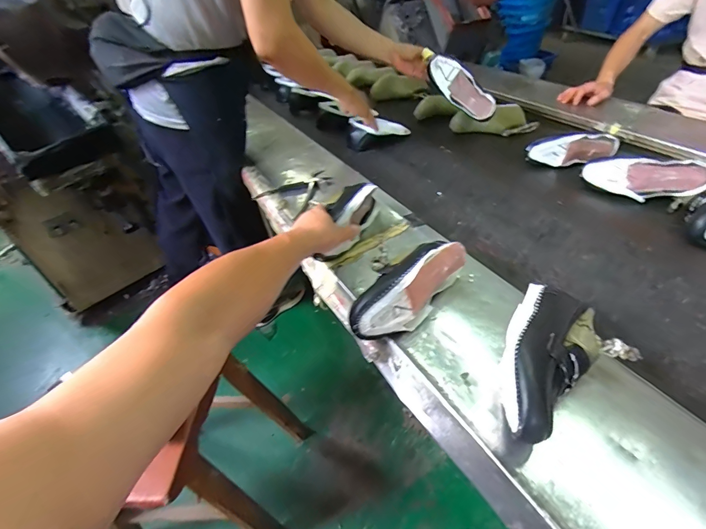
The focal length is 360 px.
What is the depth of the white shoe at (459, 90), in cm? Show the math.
Edges: (423, 50), (488, 120)
Actual size parallel to the image plane ≈ 26.0 cm
Size in the image = √((488 - 423)² + (120 - 50)²) = 96 px
Distance from the camera = focal length · actual size / size in the image = 360 · 26.0 / 96 = 97.5 cm
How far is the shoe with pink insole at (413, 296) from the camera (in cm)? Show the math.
Edges: (359, 338), (459, 242)
Actual size parallel to the image plane ≈ 21.1 cm
Size in the image = √((459 - 359)² + (338 - 242)²) = 139 px
Distance from the camera = focal length · actual size / size in the image = 360 · 21.1 / 139 = 54.6 cm
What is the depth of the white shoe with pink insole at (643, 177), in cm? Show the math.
Edges: (581, 177), (705, 177)
Actual size parallel to the image plane ≈ 27.6 cm
Size in the image = 705 - 581 = 124 px
Distance from the camera = focal length · actual size / size in the image = 360 · 27.6 / 124 = 80.1 cm
